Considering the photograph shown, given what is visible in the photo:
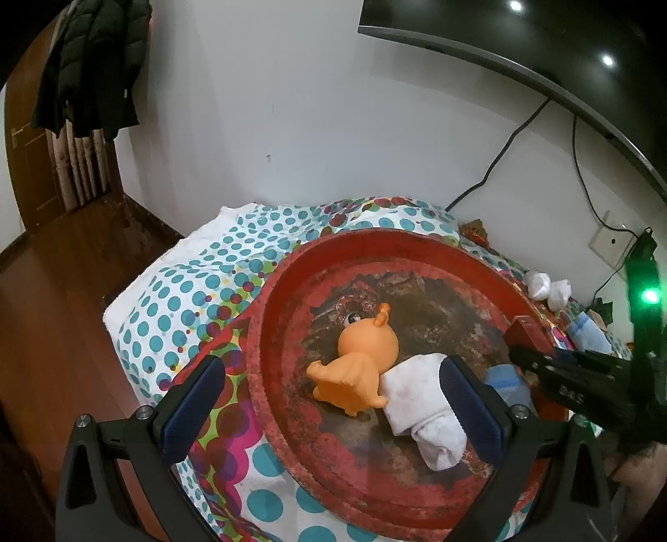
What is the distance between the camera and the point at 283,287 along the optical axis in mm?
229

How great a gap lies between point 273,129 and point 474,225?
1.626ft

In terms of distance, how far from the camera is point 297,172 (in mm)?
567

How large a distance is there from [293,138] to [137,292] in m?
0.463

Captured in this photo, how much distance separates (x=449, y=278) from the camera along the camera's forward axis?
12.68 inches

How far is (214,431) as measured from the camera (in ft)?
0.482

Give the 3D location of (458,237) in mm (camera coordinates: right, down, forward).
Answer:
(201, -73, 372)

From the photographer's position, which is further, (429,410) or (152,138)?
(152,138)

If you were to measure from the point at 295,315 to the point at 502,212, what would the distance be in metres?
0.402

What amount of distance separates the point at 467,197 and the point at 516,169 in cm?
11.2

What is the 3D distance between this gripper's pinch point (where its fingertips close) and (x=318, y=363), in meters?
0.037

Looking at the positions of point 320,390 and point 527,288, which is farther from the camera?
point 527,288

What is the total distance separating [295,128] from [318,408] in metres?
0.554

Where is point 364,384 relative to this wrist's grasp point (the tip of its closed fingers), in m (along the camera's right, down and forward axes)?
(0.020, 0.027, 0.019)

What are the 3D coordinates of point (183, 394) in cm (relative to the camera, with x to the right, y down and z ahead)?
(-5.3, 3.9, 7.4)

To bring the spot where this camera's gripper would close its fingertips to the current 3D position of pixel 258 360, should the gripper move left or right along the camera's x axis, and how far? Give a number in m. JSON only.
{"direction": "left", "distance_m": 0.048}

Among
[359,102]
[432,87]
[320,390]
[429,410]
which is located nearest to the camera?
[429,410]

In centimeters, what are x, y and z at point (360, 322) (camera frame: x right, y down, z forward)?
(2.0, 2.8, 18.1)

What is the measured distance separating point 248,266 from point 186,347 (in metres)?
0.162

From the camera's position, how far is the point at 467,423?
0.251 ft

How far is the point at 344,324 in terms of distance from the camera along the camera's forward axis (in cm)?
24.0

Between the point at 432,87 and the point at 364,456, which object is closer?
the point at 364,456

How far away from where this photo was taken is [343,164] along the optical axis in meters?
0.500

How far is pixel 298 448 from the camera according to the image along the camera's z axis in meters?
0.149

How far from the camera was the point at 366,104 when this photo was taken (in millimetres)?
399

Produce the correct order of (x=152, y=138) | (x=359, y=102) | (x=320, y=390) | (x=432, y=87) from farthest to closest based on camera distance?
(x=152, y=138) → (x=359, y=102) → (x=432, y=87) → (x=320, y=390)

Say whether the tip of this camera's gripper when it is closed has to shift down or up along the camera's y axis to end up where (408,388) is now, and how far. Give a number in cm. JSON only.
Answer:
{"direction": "down", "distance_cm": 3.7}
